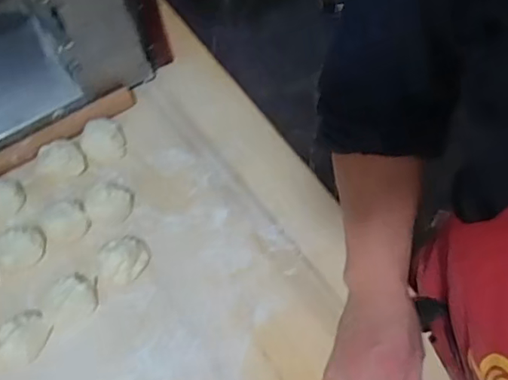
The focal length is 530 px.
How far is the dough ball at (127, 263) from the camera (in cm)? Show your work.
Edge pixels: (97, 260), (150, 260)
Real size ≈ 5.8 cm
Size in pixels = 150 − 97 = 53 px
Depth = focal length × real size / size in pixels = 530 × 5.8 / 53 = 58.0 cm
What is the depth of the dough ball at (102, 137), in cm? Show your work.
Edge pixels: (78, 140), (126, 140)
Real size ≈ 5.9 cm
Size in pixels = 126 − 78 = 48 px
Depth = focal length × real size / size in pixels = 530 × 5.9 / 48 = 65.1 cm
